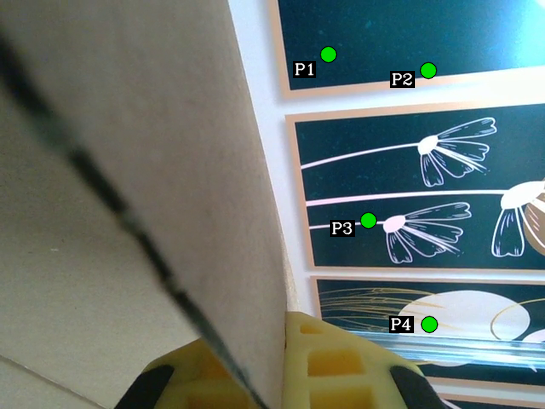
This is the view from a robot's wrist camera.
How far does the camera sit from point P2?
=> The distance from the camera to point P2 is 362 mm.
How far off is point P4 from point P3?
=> The straight-line distance between point P3 and point P4 is 357 mm.
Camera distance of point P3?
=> The distance between the lens and point P3 is 531 mm.
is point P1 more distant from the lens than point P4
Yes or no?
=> no
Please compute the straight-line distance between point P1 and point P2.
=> Point P1 and point P2 are 110 mm apart.
